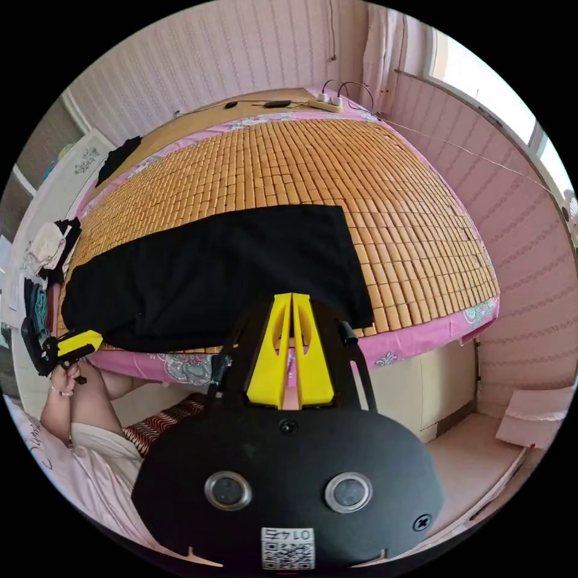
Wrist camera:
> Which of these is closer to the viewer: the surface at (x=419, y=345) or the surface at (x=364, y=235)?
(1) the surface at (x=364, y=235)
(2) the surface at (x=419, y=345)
2
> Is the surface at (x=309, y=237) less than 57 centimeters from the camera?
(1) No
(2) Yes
2
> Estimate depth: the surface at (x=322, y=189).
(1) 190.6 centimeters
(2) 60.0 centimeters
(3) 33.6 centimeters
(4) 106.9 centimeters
3
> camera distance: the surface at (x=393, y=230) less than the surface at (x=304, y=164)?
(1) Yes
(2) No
1
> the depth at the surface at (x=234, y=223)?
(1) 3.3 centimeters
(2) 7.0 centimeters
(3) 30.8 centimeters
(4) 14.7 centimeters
3
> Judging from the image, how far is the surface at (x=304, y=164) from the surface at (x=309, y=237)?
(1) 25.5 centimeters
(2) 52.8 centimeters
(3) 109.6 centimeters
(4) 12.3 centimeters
1
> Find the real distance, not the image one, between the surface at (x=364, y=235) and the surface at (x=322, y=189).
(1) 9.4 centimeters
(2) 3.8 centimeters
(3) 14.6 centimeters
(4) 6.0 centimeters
3
